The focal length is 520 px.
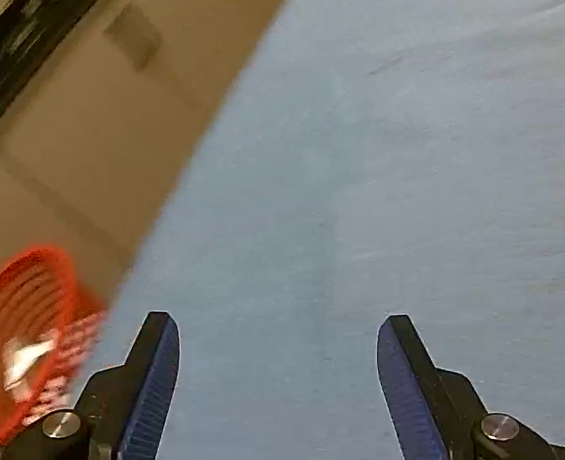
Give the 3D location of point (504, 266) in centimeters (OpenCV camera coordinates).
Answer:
(10.1, 1.8, 21.9)

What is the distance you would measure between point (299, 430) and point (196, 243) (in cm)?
15.4

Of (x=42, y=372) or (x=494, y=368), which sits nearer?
(x=494, y=368)

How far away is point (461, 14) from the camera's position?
0.338 m

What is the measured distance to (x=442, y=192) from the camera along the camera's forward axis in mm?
261

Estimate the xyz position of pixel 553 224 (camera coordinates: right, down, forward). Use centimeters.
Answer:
(12.7, -0.1, 21.7)

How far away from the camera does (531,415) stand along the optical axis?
0.579ft

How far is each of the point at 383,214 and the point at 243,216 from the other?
9.8cm

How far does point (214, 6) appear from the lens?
121.0cm

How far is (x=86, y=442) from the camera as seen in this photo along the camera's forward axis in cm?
7.9

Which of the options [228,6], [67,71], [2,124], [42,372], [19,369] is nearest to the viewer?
[42,372]

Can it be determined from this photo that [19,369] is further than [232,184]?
Yes

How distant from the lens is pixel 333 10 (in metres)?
0.431

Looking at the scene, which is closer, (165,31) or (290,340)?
(290,340)

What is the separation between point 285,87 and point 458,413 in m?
0.347

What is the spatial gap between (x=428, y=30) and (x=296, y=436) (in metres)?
0.287

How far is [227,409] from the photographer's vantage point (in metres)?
0.251

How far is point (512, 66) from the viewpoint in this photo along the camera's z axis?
284 mm

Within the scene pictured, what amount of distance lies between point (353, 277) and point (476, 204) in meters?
0.072

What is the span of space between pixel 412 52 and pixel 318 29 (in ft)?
0.371

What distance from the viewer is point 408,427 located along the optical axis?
92 mm

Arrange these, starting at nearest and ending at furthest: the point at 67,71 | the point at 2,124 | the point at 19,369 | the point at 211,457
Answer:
the point at 211,457 < the point at 19,369 < the point at 2,124 < the point at 67,71

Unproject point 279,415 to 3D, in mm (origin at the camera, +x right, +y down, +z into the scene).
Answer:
(-1, 89, 235)
